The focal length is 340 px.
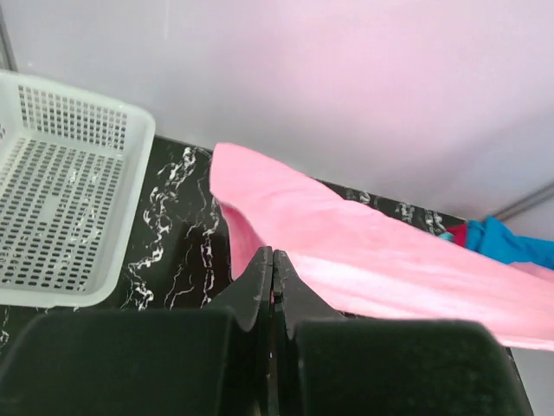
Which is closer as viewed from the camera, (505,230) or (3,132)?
(3,132)

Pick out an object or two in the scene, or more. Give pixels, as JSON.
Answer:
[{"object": "shirt", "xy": [363, 251]}]

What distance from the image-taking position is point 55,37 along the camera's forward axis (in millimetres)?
509

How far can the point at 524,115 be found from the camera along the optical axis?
65.9cm

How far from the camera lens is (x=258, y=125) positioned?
0.677m

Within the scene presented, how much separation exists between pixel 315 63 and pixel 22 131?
51.2 cm

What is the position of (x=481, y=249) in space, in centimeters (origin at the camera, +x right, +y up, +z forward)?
(48.7, -9.1, 80.1)

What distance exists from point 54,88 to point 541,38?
0.775 meters

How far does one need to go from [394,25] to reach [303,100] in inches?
7.51

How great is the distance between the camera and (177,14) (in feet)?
1.582

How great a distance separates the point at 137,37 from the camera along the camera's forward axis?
20.12 inches

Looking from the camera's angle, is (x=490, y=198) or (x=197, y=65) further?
(x=490, y=198)

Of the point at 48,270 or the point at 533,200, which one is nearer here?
the point at 48,270

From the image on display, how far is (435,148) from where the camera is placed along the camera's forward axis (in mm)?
743

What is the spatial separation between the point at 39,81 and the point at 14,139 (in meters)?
0.114

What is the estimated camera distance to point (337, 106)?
2.086 feet

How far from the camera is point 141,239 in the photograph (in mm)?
580

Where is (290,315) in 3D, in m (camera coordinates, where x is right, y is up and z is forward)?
(0.003, -0.023, 0.075)
